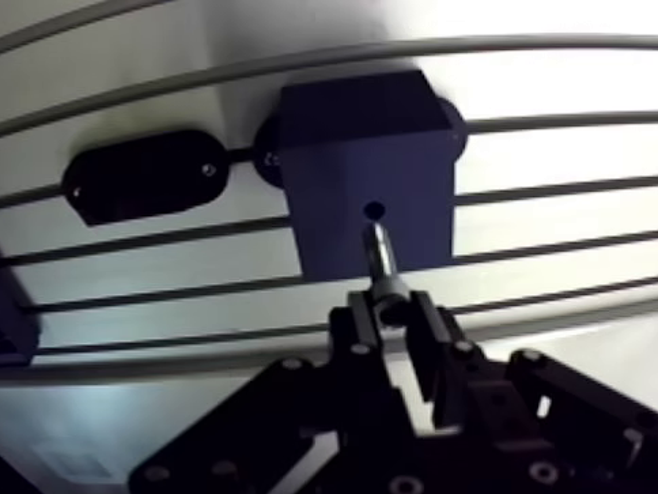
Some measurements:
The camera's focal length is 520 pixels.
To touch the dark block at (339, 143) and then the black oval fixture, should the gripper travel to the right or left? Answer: left
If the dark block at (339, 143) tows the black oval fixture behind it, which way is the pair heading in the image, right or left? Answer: right
